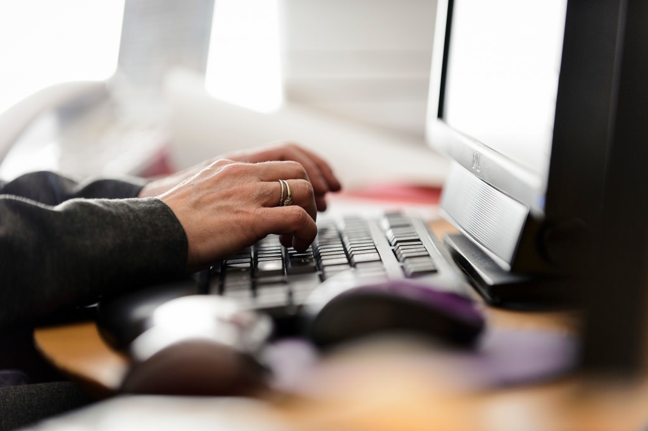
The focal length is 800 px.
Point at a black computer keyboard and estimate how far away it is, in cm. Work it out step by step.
Location: (300, 272)
Opposite edges: (98, 319), (440, 243)
Apparent size = sqrt((440 - 98)^2 + (319 - 243)^2) = 350 px
Physical size ≈ 26.4 cm
Distance from the camera = focal length * physical size / apparent size = 800 * 26.4 / 350 = 60.3 cm
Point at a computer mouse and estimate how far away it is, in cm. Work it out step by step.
Location: (396, 314)
Opposite edges: (306, 318), (483, 314)
Apparent size = sqrt((483 - 306)^2 + (318 - 314)^2) = 177 px
Physical size ≈ 10.4 cm
Distance from the camera = focal length * physical size / apparent size = 800 * 10.4 / 177 = 47.0 cm
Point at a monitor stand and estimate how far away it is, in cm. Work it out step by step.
Location: (507, 280)
Opposite edges: (443, 240), (571, 303)
Apparent size = sqrt((571 - 443)^2 + (303 - 240)^2) = 143 px
Physical size ≈ 10.2 cm
Distance from the camera = focal length * physical size / apparent size = 800 * 10.2 / 143 = 57.1 cm
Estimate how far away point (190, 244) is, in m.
0.61
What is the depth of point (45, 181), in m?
0.79
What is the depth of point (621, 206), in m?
0.44
